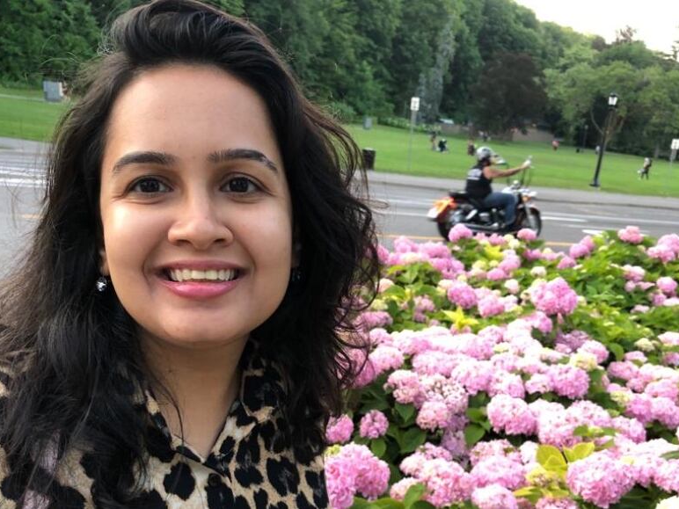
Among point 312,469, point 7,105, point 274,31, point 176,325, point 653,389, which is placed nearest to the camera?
point 176,325

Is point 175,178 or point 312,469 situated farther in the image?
point 312,469

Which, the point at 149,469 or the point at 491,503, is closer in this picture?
the point at 149,469

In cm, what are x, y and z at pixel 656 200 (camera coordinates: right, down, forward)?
(1008, -170, 2073)

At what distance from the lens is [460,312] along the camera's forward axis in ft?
9.25

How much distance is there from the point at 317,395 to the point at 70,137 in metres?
0.71

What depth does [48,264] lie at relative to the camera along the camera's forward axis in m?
1.18

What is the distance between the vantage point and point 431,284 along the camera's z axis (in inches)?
135

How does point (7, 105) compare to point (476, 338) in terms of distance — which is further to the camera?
point (7, 105)

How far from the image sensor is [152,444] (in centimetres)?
107

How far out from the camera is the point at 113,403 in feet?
3.47

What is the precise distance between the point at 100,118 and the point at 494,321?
2.11 m

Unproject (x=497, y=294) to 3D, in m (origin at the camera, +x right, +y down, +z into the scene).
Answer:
(0.76, 0.19, 3.16)

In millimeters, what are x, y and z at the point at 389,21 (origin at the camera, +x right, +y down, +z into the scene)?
(4206, -19727, 55219)

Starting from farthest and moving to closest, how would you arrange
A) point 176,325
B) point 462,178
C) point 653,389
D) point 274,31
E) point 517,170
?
point 462,178 > point 517,170 > point 653,389 > point 274,31 > point 176,325

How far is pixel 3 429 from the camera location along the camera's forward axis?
0.98m

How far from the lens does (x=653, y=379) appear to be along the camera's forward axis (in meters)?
2.37

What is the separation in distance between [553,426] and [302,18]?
41.5 metres

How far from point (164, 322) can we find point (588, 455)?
3.87 feet

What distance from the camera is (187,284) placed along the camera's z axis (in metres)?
1.00

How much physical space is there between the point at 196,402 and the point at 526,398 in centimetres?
131

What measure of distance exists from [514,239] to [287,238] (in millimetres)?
3164

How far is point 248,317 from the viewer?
1.06 metres
